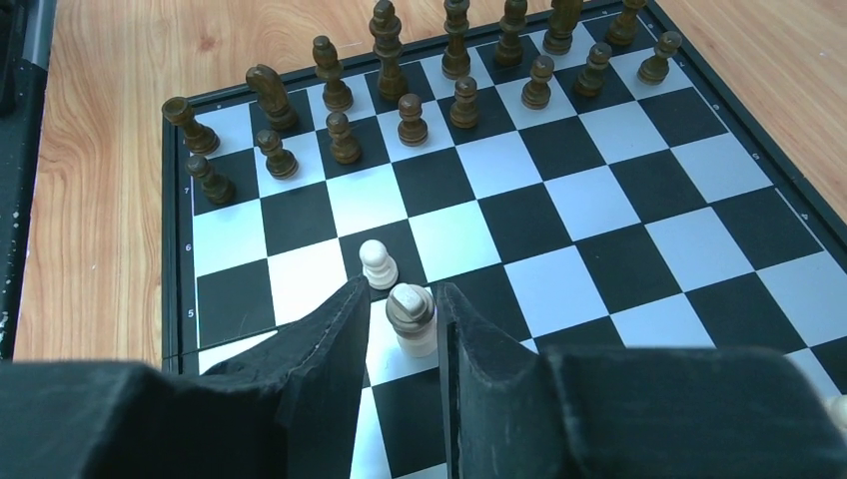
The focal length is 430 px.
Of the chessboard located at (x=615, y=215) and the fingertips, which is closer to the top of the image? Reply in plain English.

The chessboard located at (x=615, y=215) is closer to the top edge than the fingertips.

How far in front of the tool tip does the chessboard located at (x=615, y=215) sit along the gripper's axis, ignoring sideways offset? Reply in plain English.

That'd be 60mm.

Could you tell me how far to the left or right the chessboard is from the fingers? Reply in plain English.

About 101mm right, I think.

